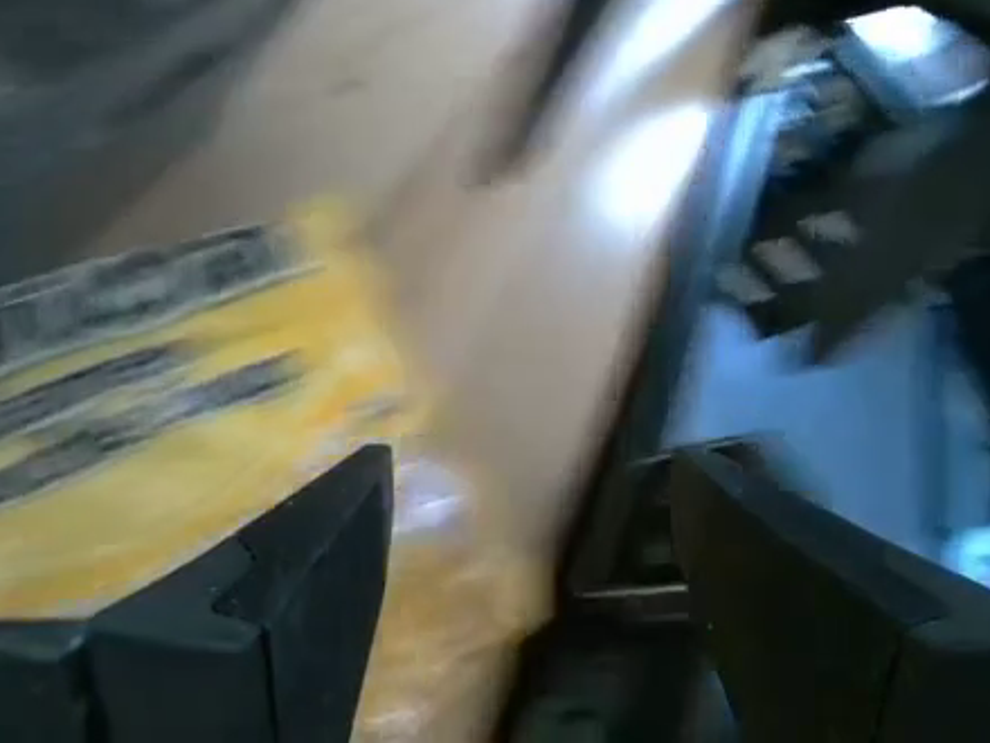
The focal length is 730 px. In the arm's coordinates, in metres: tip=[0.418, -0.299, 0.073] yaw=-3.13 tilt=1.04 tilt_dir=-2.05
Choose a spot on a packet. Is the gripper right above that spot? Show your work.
Packet: pixel (28, 404)
Going straight down, the gripper lands at: (303, 559)
Offset right in the image ~ -0.060 m
Offset up in the image ~ 0.022 m
Image right, in the arm's axes = (cos(yaw), sin(yaw)) = (cos(-3.13), sin(-3.13)) = (-1.000, -0.012)
Image up, in the arm's axes = (-sin(yaw), cos(yaw)) = (0.012, -1.000)
Move = offset right * image right + offset up * image up = -0.060 * (-1.000, -0.012) + 0.022 * (0.012, -1.000) = (0.060, -0.021) m
New position = tip + move = (0.418, -0.299) + (0.060, -0.021) = (0.478, -0.320) m
Length of the move = sqrt(0.060**2 + (-0.021)**2) = 0.064 m
Lined up (within 0.02 m)? 0.064 >= 0.02, so no
